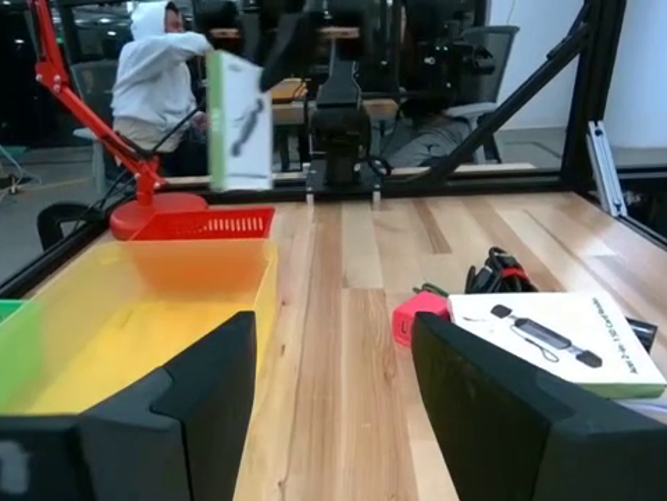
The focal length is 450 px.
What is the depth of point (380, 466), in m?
0.275
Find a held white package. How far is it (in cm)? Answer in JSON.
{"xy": [238, 123], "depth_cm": 40.2}
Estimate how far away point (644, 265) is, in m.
0.479
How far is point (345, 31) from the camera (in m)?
0.450
